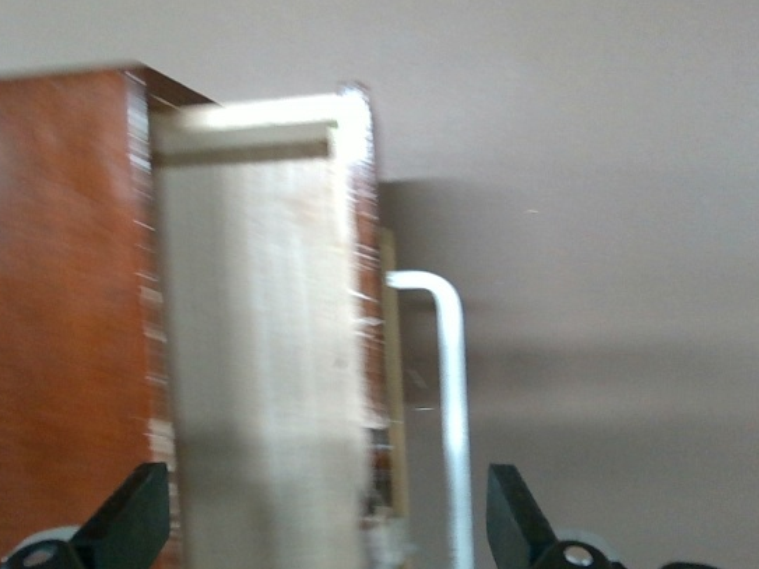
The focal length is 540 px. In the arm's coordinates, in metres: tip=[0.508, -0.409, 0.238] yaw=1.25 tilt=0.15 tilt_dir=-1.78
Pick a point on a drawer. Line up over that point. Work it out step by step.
Drawer: pixel (260, 392)
Spot straight below the gripper: (360, 406)
Error right in the picture ≈ -0.053 m
Error up in the picture ≈ -0.005 m, after correcting for the viewing angle (in raw pixels, the point is above the landing spot)
Picture right, in the arm's axes = (cos(yaw), sin(yaw)) = (cos(1.25), sin(1.25)) = (0.315, 0.949)
Picture up, in the arm's axes = (-sin(yaw), cos(yaw)) = (-0.949, 0.315)
Move = error right × picture right + error up × picture up = -0.053 × (0.315, 0.949) + (-0.005) × (-0.949, 0.315) = (-0.012, -0.052) m
Target = tip + move = (0.508, -0.409) + (-0.012, -0.052) = (0.496, -0.461) m
Length of the move = √((-0.012)² + (-0.052)²) = 0.053 m
Lined up already (within 0.02 m)? 0.053 ≥ 0.02, so no
